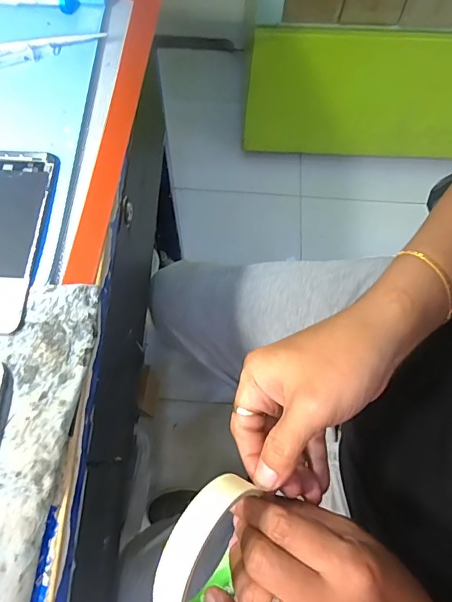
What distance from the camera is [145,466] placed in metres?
0.773

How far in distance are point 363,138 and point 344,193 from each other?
0.166 meters

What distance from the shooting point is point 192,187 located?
1.256 meters

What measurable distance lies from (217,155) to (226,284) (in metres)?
0.811

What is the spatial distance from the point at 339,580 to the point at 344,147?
4.047 ft

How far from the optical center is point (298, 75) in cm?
103.9

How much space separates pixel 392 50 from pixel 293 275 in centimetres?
69.3

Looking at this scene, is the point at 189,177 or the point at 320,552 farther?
the point at 189,177

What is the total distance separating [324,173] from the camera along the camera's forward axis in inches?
51.62

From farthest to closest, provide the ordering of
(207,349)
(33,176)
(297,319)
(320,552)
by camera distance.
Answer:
(207,349), (297,319), (33,176), (320,552)

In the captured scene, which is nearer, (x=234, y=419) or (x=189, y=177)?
(x=234, y=419)

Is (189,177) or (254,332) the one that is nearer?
(254,332)

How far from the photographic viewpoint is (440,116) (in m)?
1.137

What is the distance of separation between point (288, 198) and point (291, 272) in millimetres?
760

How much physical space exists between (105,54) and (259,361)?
0.337 m

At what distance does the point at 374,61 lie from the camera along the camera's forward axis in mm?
985

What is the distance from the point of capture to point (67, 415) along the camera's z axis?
0.304 meters

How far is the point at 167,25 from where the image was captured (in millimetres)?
1457

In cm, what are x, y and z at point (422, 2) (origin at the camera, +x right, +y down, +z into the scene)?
(39.1, -59.4, 86.0)

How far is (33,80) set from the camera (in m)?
0.390

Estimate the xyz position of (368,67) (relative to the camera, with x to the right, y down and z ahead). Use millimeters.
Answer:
(328, -540, 1002)

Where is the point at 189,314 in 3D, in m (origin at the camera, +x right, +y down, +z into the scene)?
(-0.049, 0.017, 0.588)

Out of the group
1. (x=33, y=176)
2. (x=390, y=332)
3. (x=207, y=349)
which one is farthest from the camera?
(x=207, y=349)
